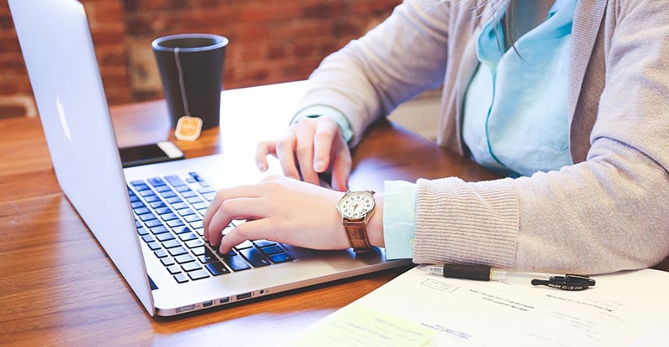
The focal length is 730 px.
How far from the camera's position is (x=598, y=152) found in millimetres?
806

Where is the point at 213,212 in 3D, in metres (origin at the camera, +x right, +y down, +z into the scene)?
(-0.14, 0.05, 0.84)

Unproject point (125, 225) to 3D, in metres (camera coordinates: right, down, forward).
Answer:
(-0.20, 0.05, 0.70)

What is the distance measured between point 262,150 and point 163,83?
28 cm

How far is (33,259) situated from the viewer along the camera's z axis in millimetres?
845

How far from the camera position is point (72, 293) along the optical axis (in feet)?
2.50

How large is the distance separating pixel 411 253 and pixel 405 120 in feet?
7.05

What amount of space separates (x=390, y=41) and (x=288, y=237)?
0.60 meters

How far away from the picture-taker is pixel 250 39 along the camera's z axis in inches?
98.9

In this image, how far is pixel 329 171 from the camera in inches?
42.2

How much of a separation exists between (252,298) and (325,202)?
15cm

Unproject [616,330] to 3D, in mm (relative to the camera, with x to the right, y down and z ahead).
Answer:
(255, 142, 656)

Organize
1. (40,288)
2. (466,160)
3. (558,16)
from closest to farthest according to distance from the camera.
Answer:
(40,288) → (558,16) → (466,160)

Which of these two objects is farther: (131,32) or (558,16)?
(131,32)

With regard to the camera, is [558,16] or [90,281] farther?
[558,16]

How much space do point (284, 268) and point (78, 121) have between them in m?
0.27

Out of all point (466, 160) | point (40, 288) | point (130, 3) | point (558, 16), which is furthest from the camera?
point (130, 3)

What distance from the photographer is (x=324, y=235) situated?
0.80 m

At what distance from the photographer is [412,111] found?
9.51ft

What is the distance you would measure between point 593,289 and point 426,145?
507mm

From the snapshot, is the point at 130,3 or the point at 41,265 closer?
the point at 41,265

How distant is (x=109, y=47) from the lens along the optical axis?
2.27 meters

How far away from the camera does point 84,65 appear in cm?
64
